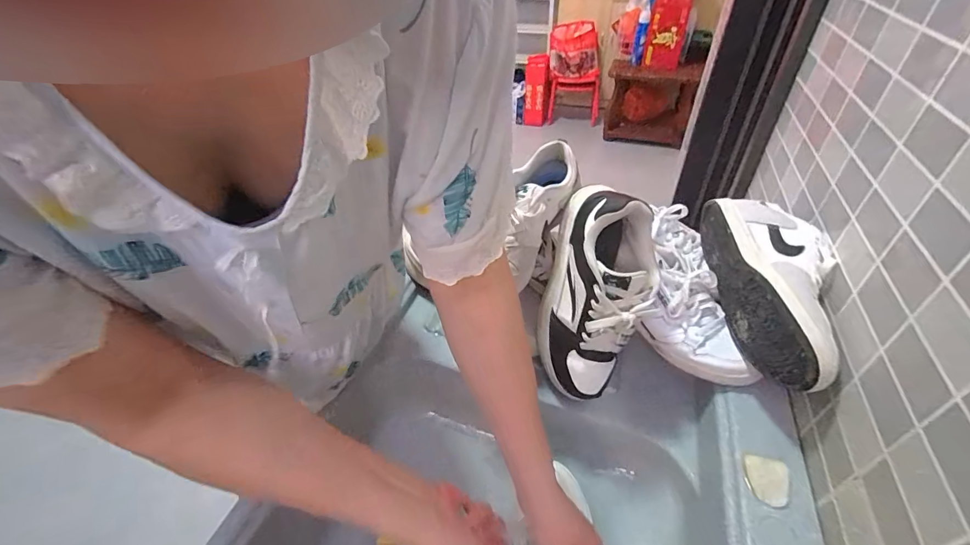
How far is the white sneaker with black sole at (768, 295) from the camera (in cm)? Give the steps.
Opposite edges: (771, 203), (772, 378)
Real size parallel to the image plane ≈ 21.1 cm
Size in pixels = sqrt((772 - 771)^2 + (378 - 203)^2) = 175 px
Focal length ≈ 410 px
Distance from the camera = focal length * real size / size in pixels = 410 * 21.1 / 175 = 49.4 cm
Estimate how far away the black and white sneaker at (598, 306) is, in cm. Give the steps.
Opposite edges: (621, 192), (572, 399)
Real size parallel to the image plane ≈ 27.0 cm
Size in pixels = sqrt((621 - 572)^2 + (399 - 192)^2) = 213 px
Distance from the camera = focal length * real size / size in pixels = 410 * 27.0 / 213 = 52.0 cm
